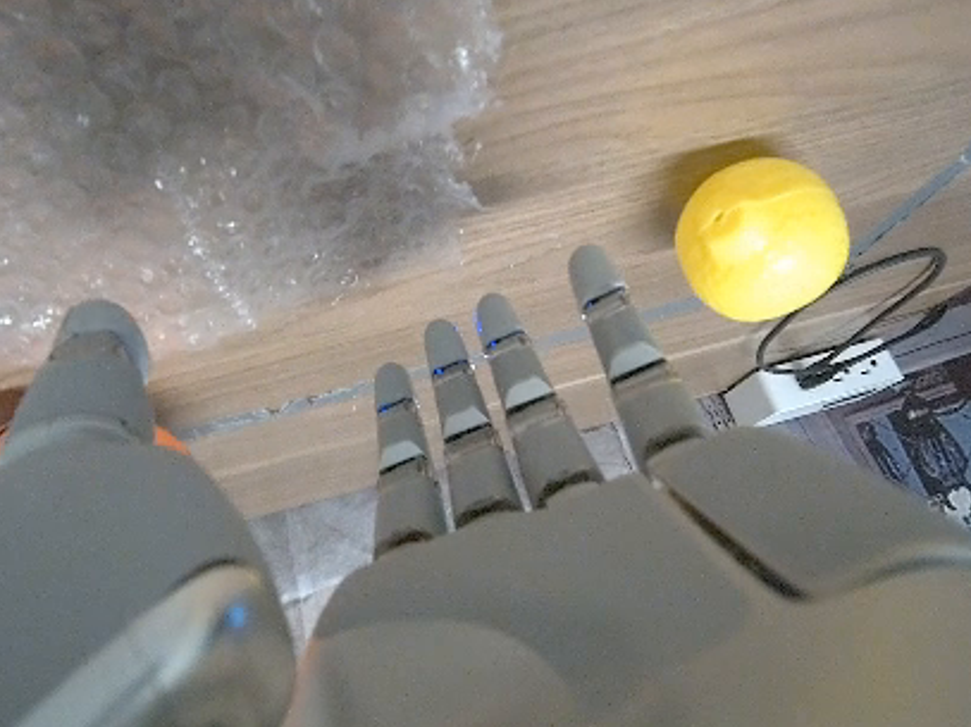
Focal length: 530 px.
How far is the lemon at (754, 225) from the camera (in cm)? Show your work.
True span ~ 5.9 cm
Opposite edges: (725, 167), (796, 307)
Span in the image = sqrt((796 - 725)**2 + (307 - 167)**2) = 157 px
Distance = focal length * true span / span in the image = 530 * 5.9 / 157 = 19.9 cm
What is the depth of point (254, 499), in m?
0.505
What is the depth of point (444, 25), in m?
0.137
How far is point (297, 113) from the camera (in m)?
0.151
